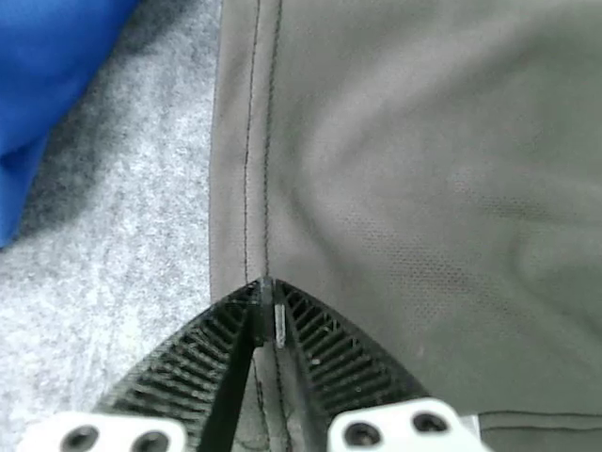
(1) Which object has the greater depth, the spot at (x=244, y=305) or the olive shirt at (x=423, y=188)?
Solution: The olive shirt at (x=423, y=188), by depth.
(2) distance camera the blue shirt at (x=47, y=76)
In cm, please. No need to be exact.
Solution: It's roughly 12 cm from the lens.
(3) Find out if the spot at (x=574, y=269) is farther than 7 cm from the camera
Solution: yep
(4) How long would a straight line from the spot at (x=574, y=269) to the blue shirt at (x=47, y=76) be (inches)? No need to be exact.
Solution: I'd say 7 in.
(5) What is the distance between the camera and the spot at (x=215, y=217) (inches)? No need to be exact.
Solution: About 6 in from the camera.
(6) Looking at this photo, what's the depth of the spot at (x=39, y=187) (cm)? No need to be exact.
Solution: Depth: 15 cm.
